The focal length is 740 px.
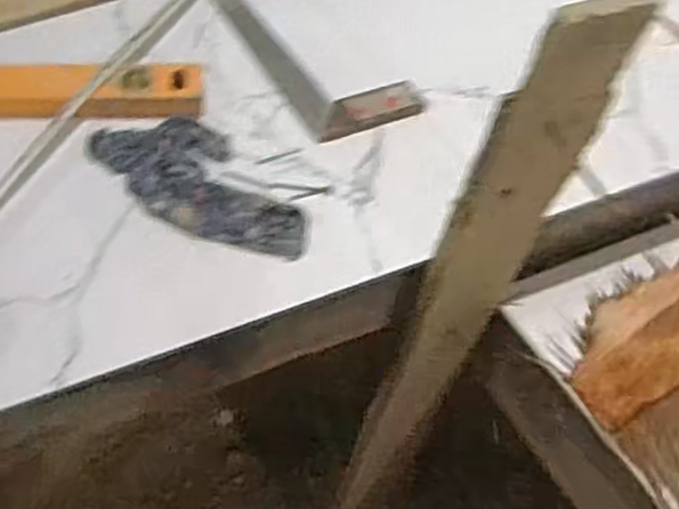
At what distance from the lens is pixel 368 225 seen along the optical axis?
0.69 metres

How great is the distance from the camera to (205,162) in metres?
0.71

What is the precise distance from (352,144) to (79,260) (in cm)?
30.0

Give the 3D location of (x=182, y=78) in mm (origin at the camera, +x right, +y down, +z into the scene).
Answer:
(-169, -188, 752)

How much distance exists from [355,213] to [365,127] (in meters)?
0.12

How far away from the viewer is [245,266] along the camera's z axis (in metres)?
0.65

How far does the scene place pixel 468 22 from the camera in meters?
0.93

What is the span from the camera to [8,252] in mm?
610

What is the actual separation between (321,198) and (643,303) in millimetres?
465

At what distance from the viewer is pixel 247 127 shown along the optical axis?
752mm

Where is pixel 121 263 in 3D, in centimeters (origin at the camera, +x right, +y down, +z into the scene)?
(-19.5, 0.7, 63.1)

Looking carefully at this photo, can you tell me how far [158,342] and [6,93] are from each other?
38.1cm

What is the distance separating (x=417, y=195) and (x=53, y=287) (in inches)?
13.59

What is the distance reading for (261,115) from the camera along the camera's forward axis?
2.508ft

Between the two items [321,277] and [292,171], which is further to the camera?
[292,171]

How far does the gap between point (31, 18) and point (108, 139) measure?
0.746 ft

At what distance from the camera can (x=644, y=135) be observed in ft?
2.64

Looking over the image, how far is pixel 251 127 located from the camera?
0.75 metres

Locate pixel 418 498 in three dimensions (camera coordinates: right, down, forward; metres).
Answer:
(0.123, 0.421, 1.393)
